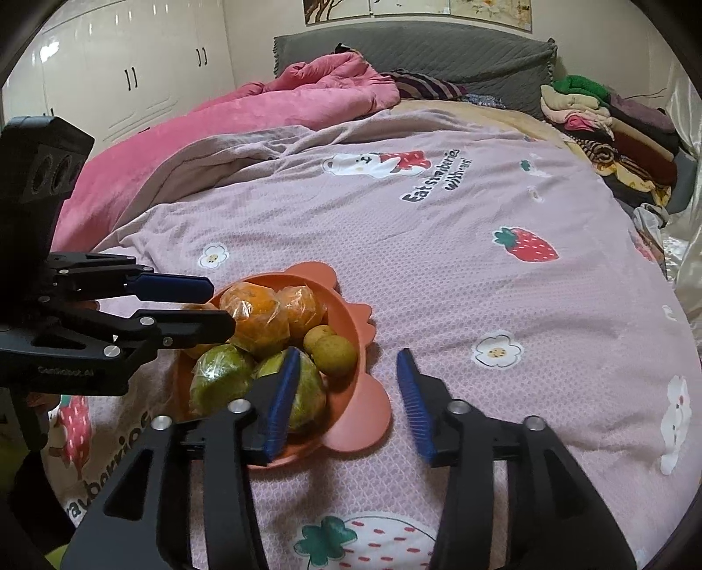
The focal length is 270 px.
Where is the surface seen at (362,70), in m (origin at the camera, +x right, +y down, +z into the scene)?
(0.084, -1.250, 1.166)

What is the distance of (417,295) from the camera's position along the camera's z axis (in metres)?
0.198

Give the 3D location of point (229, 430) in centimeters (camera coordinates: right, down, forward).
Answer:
(-3.4, 4.0, 6.4)

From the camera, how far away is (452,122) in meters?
0.560

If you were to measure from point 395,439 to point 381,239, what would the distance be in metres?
0.177

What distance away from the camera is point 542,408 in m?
0.117

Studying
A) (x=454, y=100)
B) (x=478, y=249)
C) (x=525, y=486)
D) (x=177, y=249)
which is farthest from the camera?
(x=454, y=100)

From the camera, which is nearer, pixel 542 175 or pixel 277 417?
pixel 277 417

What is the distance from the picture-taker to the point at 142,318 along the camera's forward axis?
93mm

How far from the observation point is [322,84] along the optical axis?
41.30 inches

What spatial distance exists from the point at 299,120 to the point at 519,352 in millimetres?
599

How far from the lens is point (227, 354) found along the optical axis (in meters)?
0.150

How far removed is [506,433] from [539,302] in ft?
0.503

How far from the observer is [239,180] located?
1.312ft

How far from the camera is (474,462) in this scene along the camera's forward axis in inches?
1.99

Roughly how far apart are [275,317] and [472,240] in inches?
7.67

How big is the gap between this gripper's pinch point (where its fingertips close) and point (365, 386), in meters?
0.022

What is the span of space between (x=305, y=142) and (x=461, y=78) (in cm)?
154.8

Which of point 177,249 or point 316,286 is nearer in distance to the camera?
point 316,286

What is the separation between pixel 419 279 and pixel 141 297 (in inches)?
7.99

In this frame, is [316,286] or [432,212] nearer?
[316,286]

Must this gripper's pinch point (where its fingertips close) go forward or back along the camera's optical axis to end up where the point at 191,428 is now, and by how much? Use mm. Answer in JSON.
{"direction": "back", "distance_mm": 61}

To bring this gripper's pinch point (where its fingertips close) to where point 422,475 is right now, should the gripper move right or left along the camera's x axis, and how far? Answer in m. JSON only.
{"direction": "right", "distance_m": 0.037}

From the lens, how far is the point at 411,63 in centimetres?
130.0

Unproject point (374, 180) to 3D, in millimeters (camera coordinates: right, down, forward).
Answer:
(36, -146, 341)

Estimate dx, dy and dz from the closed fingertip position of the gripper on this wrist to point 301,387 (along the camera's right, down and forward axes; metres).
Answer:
(-0.025, 0.014, 0.000)

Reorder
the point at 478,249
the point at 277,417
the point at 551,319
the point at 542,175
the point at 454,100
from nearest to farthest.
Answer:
the point at 277,417, the point at 551,319, the point at 478,249, the point at 542,175, the point at 454,100
